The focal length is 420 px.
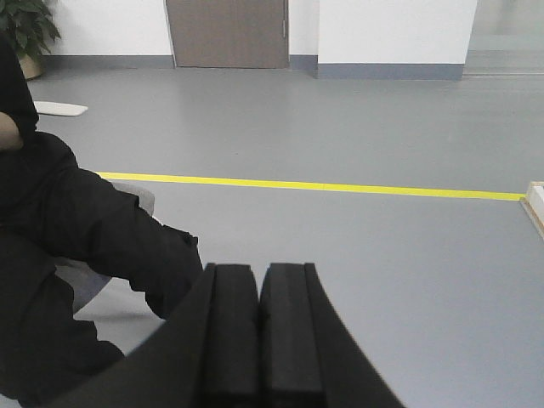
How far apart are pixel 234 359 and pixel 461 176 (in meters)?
1.960

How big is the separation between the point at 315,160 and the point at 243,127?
0.570 m

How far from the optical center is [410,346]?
113.6 cm

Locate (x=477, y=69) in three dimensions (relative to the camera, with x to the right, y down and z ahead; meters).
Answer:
(1.517, -0.815, 2.970)

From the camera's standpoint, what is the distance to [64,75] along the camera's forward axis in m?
3.506

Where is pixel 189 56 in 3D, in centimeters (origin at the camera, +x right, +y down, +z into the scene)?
(-57.5, -104.6, 342.2)

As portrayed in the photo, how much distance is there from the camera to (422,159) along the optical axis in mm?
1990

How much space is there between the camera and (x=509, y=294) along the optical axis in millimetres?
1269

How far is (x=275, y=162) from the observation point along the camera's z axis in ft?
6.697

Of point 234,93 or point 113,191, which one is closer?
point 113,191

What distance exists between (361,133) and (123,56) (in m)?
2.240

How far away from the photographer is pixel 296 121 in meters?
2.435

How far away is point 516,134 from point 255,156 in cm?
132.3

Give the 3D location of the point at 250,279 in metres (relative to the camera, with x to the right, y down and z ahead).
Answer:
(-0.003, 0.028, 0.126)

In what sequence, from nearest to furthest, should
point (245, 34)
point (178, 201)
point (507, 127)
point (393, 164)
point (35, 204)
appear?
point (35, 204), point (178, 201), point (393, 164), point (507, 127), point (245, 34)

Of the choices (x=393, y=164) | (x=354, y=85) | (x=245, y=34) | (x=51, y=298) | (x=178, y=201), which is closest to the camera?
(x=51, y=298)

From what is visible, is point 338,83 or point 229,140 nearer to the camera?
point 229,140

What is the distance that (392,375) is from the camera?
107.0 cm

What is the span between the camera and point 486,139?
2.112m

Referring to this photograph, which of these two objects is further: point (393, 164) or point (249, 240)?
point (393, 164)

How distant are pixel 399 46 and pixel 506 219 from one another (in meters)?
1.653

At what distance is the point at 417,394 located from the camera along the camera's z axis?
3.349 feet

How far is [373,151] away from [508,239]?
29.95 inches
